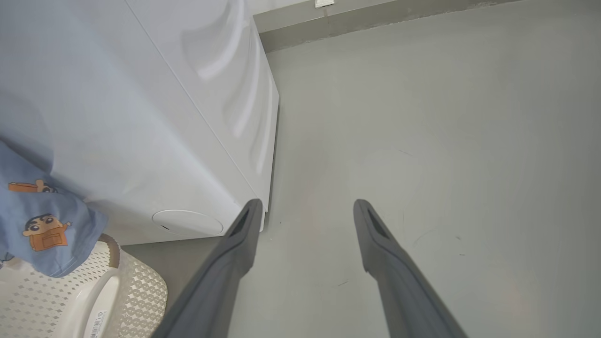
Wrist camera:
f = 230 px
Let me know the depth of the spot at (382, 140). I need it in mm. -> 459
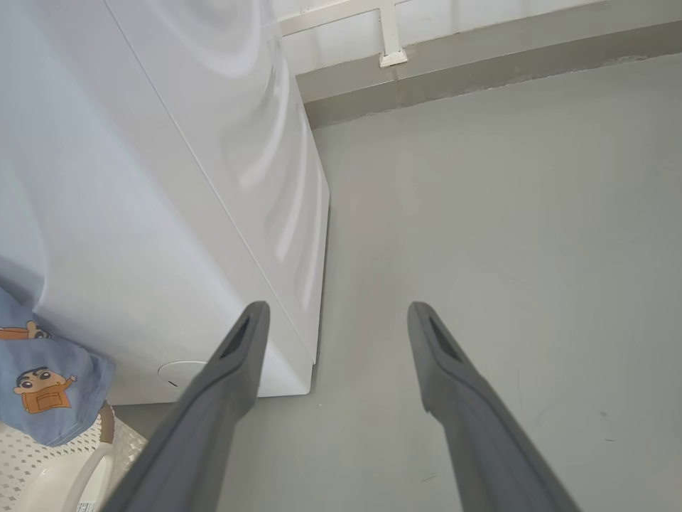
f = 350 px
Let me know the depth of the spot at (307, 432). I need it in mm. -> 391
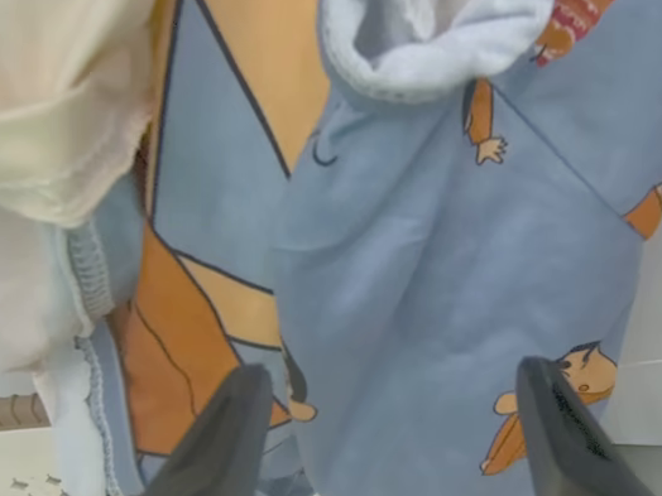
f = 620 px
Let me know the depth of the spot at (205, 457). I need it in mm. -> 81
